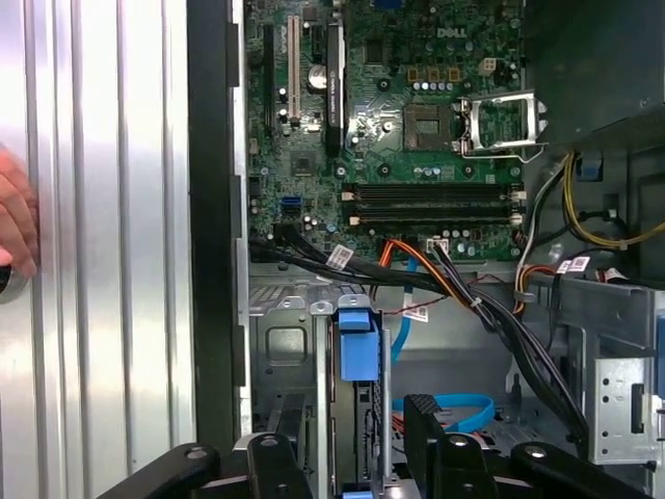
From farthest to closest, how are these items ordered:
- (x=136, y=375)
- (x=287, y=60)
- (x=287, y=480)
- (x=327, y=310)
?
(x=136, y=375), (x=287, y=60), (x=327, y=310), (x=287, y=480)

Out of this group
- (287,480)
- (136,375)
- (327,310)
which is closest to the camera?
(287,480)

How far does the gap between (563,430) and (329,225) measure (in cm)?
24.6

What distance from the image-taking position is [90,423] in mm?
375

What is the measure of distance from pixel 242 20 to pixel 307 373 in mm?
284

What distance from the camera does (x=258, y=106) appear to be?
355 mm

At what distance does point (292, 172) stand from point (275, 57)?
0.322 ft

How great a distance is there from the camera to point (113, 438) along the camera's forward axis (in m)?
0.377

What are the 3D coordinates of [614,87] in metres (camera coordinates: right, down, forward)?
(0.185, -0.108, 0.265)

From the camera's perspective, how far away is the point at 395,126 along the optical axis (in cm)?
36.2

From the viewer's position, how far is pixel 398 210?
1.161 ft

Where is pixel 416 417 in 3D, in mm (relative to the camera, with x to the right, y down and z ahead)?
(29, 55, 139)

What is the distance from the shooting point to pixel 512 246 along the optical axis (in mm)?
370

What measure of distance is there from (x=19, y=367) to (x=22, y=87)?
251 mm

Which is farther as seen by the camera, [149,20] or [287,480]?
[149,20]

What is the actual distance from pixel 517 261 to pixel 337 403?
233 millimetres

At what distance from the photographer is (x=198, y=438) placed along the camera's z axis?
20.6cm

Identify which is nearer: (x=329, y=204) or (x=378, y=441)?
(x=378, y=441)

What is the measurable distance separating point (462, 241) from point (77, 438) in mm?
394

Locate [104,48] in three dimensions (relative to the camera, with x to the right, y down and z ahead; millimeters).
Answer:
(-203, -185, 366)

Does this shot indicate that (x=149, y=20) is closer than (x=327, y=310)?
No

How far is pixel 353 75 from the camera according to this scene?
1.177 ft

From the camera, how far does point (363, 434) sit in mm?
231
